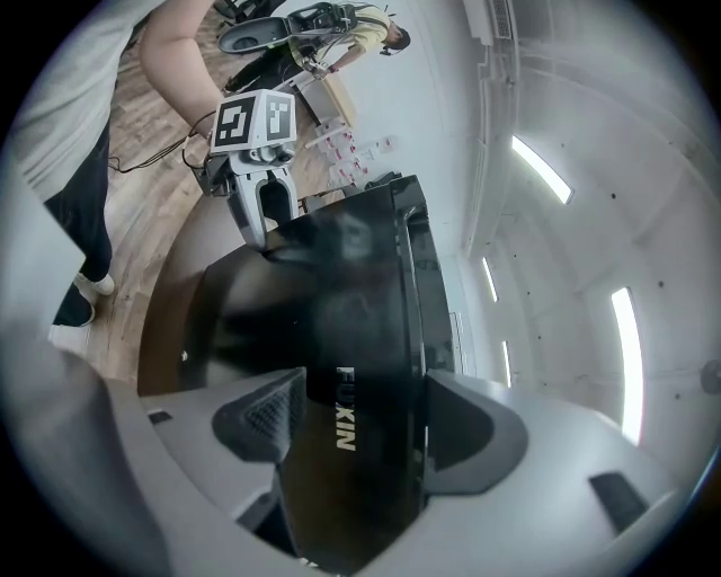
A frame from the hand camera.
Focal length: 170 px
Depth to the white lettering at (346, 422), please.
0.09 m
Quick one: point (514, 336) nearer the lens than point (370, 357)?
nope
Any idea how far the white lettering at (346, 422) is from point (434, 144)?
3.99 m
